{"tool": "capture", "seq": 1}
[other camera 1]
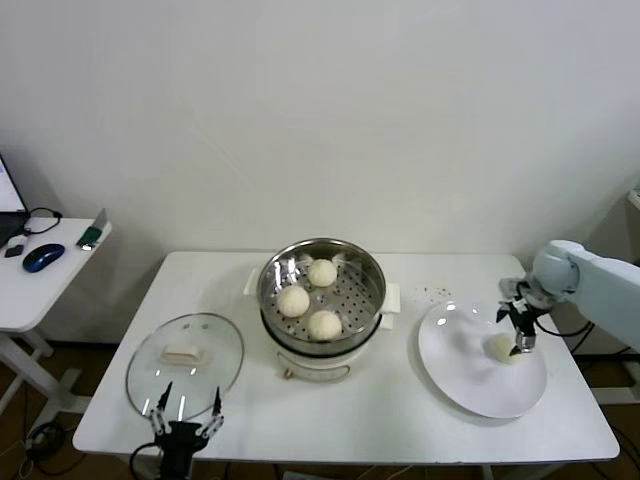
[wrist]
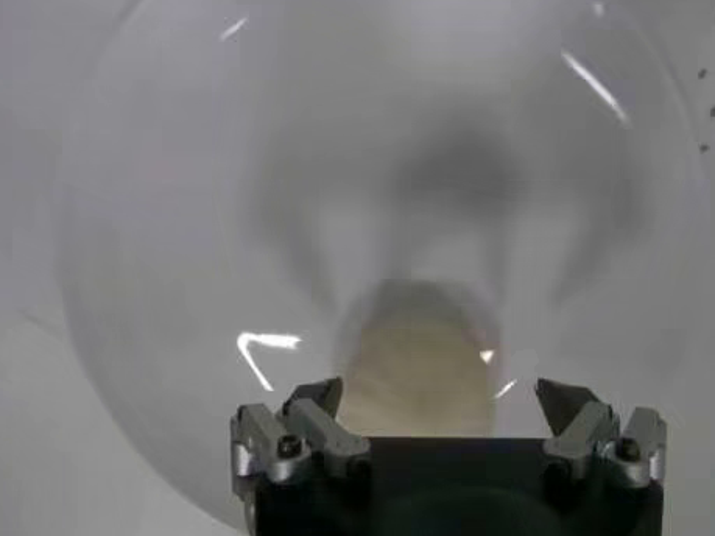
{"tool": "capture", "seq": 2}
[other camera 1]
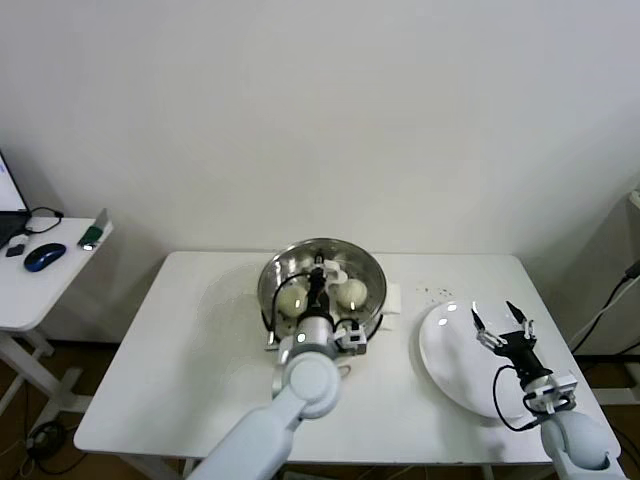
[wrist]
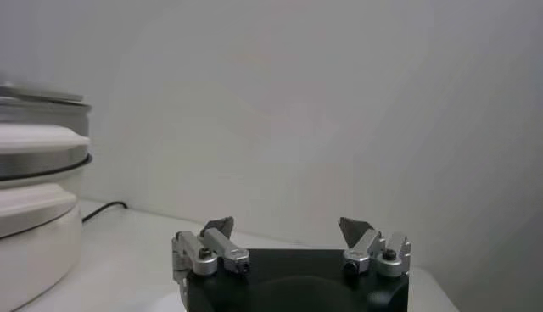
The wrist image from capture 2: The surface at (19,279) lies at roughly 278 millimetres from the camera.
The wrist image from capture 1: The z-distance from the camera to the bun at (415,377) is 272 millimetres.
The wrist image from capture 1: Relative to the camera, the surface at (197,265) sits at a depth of 273 millimetres.
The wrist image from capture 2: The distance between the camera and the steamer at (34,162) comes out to 268 millimetres.
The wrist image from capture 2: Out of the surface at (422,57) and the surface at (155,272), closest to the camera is the surface at (155,272).
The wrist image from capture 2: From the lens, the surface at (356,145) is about 507 millimetres away.
